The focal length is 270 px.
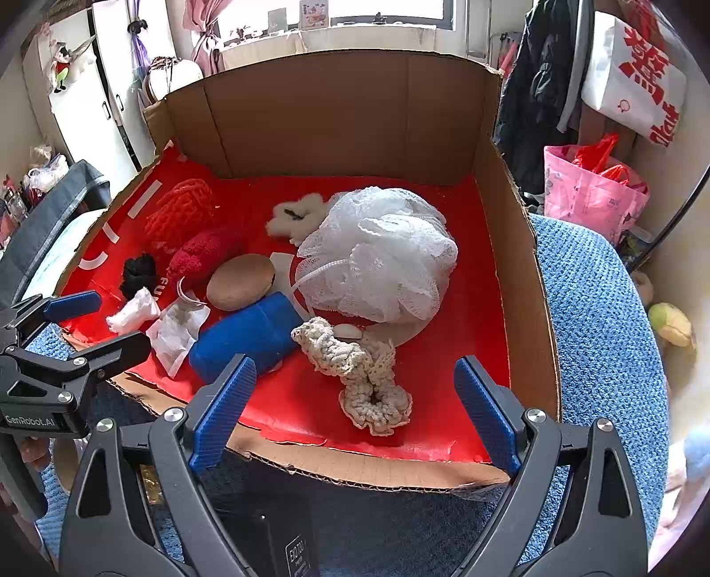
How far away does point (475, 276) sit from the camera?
17.5 centimetres

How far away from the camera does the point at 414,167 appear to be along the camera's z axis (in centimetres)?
23.9

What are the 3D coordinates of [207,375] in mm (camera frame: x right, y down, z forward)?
(-82, 52, 133)

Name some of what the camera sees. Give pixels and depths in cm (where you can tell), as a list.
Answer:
- blue knitted cover (599, 320)
- cream crocheted scrunchie (360, 373): 12.5 cm
- pink bag (590, 191)

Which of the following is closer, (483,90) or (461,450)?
(461,450)

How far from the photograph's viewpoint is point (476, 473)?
0.288ft

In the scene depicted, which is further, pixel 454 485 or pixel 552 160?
pixel 552 160

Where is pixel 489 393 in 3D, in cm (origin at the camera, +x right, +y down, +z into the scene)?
(4.6, 3.7, 7.9)

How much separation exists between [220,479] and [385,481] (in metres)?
0.094

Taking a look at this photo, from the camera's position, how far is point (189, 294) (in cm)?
17.0

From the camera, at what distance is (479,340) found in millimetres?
149

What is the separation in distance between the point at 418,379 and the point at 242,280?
0.124 meters

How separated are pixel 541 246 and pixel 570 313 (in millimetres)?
71

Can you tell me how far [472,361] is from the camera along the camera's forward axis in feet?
0.320

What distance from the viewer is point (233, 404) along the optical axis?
8.8cm

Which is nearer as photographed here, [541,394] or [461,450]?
[541,394]

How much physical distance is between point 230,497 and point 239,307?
11.6cm

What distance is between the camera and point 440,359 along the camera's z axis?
147mm
